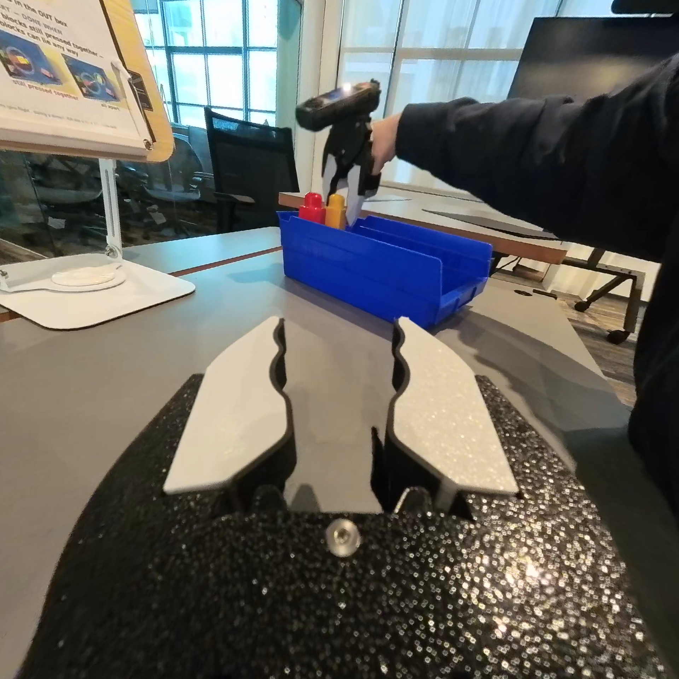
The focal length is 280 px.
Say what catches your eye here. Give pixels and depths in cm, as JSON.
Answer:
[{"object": "yellow tower", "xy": [336, 213], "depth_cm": 45.8}, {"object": "document stand", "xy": [84, 290], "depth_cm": 33.9}, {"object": "red tower", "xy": [312, 207], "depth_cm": 43.5}, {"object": "grey table", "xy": [92, 367], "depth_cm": 23.9}, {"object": "blue bin", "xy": [371, 272], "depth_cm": 37.8}]

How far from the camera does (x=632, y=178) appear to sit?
0.26 m

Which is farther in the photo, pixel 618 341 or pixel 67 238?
pixel 67 238

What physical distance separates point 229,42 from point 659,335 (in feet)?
18.93

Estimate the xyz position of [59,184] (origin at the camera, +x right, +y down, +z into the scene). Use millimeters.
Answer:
(-2242, -1242, 2282)

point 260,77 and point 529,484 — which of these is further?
point 260,77

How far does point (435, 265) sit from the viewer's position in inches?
12.48

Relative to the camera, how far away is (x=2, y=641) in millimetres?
107

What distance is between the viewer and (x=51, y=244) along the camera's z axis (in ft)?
7.49

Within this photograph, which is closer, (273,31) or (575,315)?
(575,315)

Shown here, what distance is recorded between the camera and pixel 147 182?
2961 millimetres

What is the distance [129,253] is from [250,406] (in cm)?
56.3

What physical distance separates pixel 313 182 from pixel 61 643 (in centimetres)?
481.1

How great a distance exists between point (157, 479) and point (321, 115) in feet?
1.43

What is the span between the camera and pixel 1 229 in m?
2.45

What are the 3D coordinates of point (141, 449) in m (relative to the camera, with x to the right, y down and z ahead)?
(-0.048, 0.026, 0.068)

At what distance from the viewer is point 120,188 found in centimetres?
302.0

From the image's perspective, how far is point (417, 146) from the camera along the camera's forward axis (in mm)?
403
